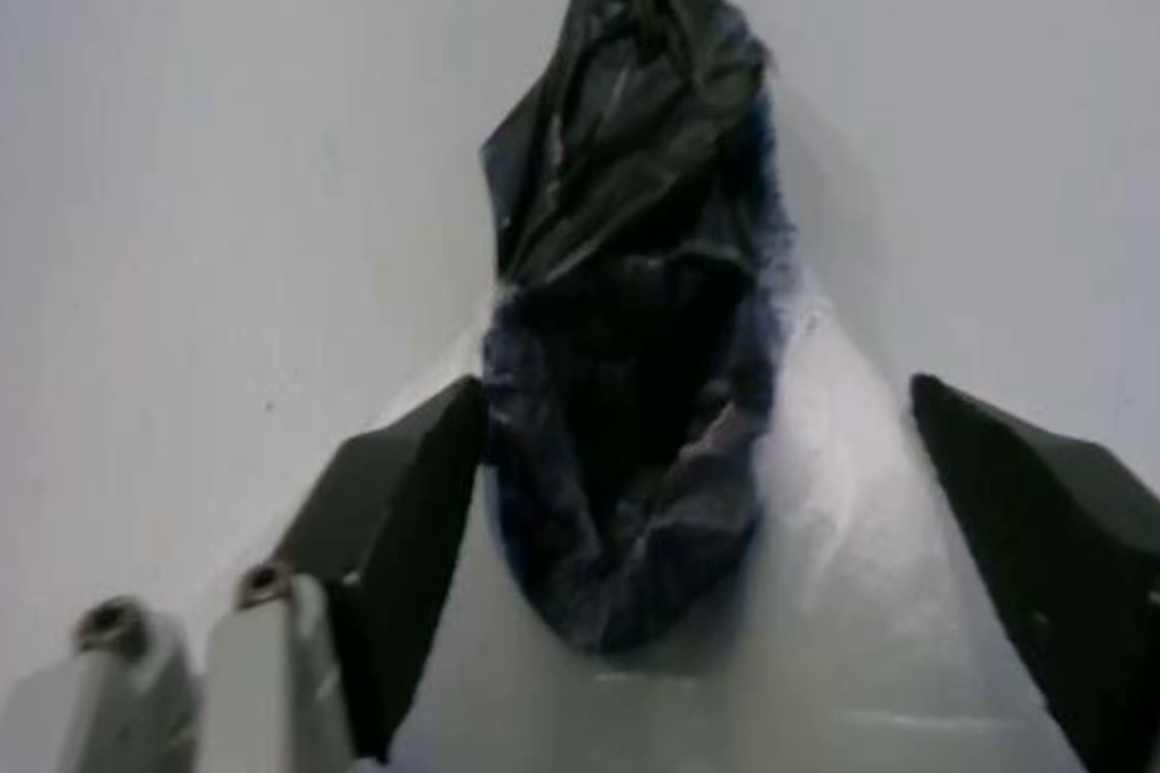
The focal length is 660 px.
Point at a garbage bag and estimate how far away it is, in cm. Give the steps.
Position in the image: (644, 236)
Endpoints: (493, 312), (774, 312)
Apparent size = 774 - 493 = 281 px
True size: about 6.2 cm
Depth = focal length * true size / apparent size = 660 * 6.2 / 281 = 14.6 cm
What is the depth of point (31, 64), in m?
0.24
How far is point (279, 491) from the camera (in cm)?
20.1
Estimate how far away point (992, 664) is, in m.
0.12
